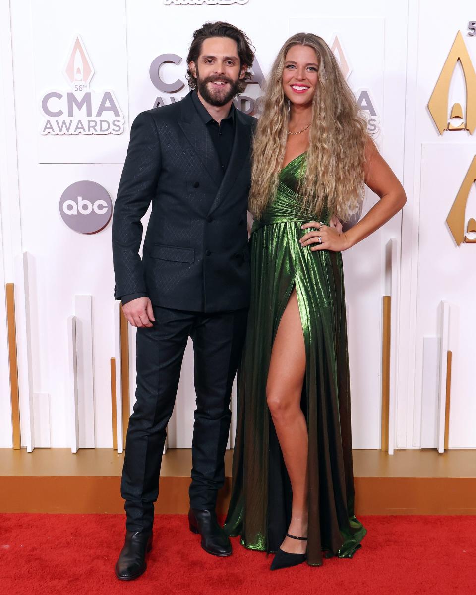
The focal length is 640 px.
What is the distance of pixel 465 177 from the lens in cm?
296

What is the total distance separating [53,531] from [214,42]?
6.67 ft

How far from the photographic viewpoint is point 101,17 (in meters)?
2.85

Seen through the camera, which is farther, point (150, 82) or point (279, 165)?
point (150, 82)

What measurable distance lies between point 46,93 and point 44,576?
2.02m

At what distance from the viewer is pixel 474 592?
7.33 ft

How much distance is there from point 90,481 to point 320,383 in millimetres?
1152

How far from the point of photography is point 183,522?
2.74 m

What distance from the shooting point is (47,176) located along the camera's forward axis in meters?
2.97

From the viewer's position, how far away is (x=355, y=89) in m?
2.89

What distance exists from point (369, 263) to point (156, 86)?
1266 millimetres

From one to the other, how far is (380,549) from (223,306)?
114 cm

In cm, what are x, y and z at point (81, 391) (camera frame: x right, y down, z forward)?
(-76, 46, 311)

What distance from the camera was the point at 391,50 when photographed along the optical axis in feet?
9.45

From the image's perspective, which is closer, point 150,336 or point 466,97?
point 150,336

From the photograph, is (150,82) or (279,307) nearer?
(279,307)

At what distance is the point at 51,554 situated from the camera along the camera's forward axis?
2.47 meters

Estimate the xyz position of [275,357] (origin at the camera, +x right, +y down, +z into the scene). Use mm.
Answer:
(140, 223, 2395)

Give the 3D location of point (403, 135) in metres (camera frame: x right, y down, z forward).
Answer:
(0.76, -0.74, 2.93)

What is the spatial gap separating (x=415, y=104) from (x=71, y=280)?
1.79 metres

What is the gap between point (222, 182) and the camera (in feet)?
7.67
